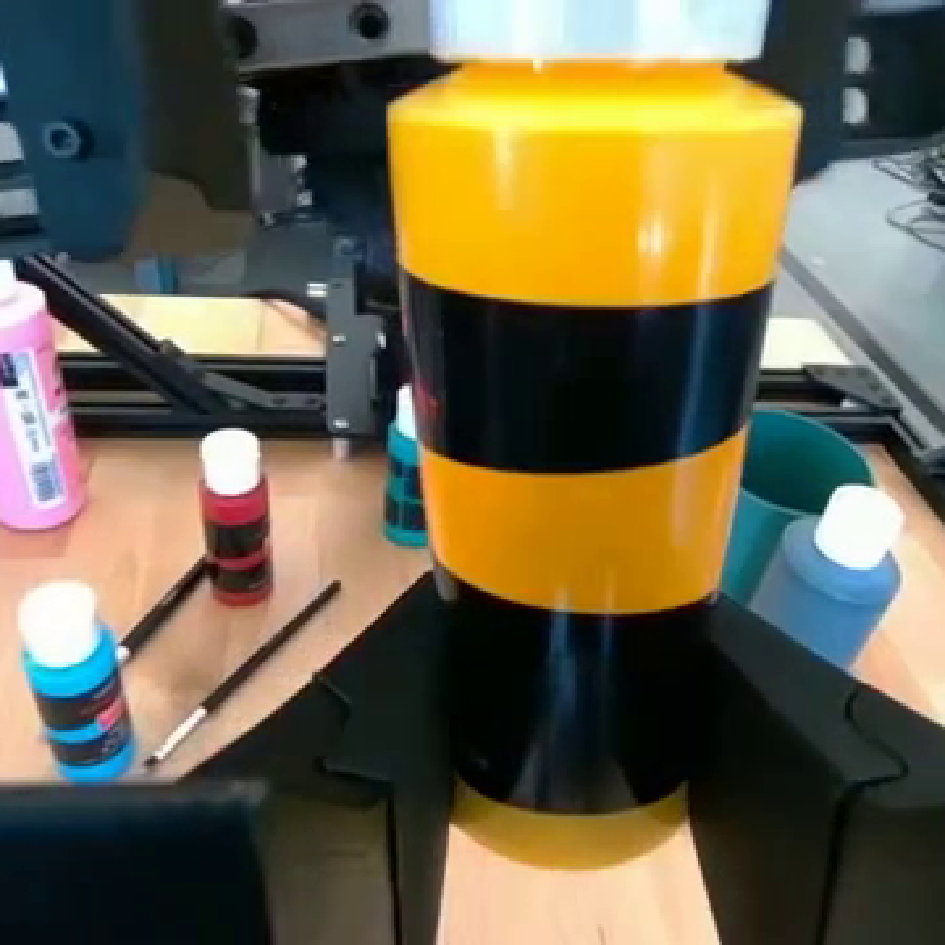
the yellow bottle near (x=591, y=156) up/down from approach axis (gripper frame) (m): up 0.055
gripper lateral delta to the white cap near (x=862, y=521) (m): right 0.135
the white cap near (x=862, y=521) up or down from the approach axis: down
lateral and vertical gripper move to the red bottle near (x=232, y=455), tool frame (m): left 0.134, then down 0.085
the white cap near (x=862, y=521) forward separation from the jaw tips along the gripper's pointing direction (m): 0.207
